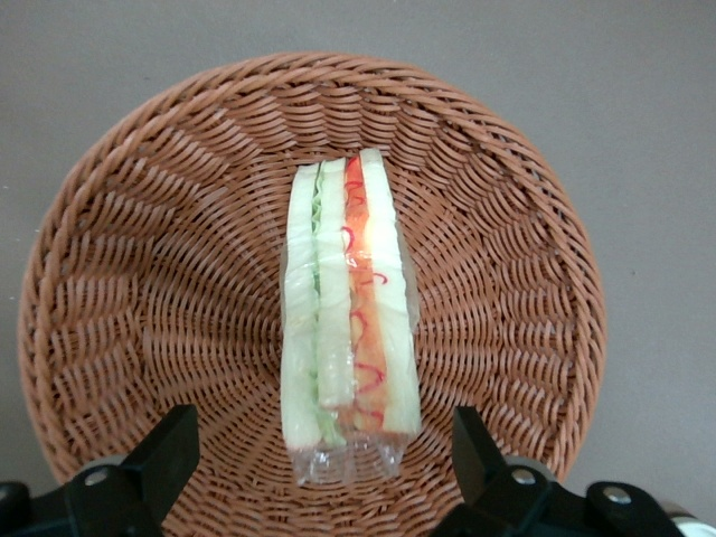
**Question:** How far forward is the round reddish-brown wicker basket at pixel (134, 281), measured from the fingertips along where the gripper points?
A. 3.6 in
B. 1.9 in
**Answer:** A

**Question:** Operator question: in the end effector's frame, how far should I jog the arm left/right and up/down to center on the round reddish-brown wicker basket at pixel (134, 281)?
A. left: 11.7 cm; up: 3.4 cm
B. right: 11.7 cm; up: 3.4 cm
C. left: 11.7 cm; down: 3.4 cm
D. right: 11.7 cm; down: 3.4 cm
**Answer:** A

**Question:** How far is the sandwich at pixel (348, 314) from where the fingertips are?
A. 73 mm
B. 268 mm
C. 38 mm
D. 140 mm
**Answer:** C

